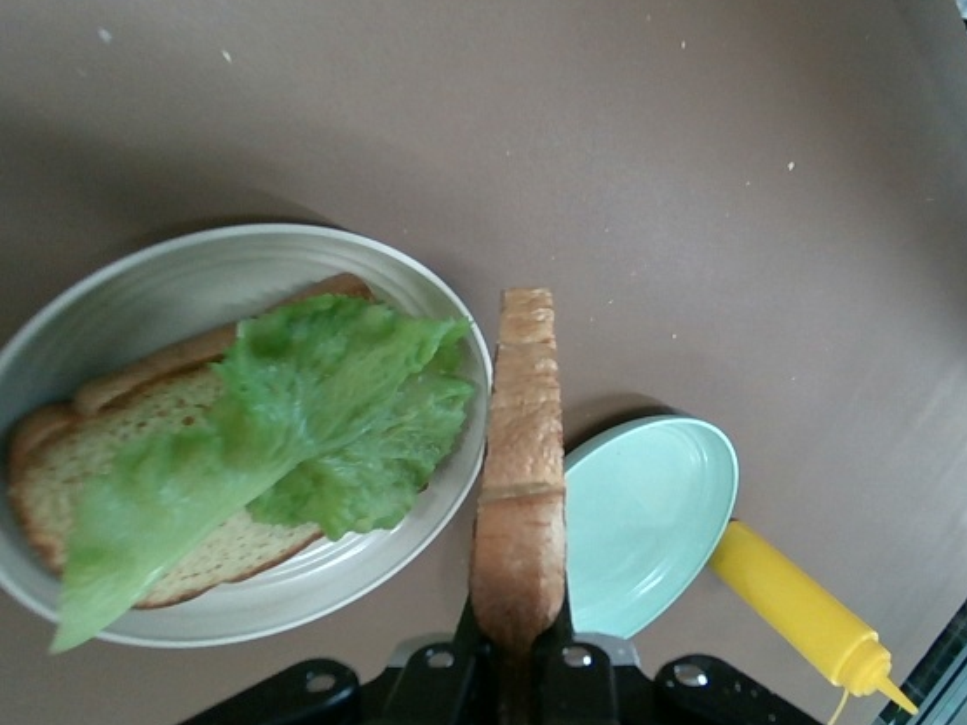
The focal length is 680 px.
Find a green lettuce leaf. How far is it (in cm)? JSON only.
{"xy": [319, 373], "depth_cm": 25.4}
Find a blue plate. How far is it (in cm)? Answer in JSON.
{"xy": [652, 483], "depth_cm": 48.2}
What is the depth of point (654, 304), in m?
0.407
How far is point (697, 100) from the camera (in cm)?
35.6
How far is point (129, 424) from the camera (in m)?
0.245
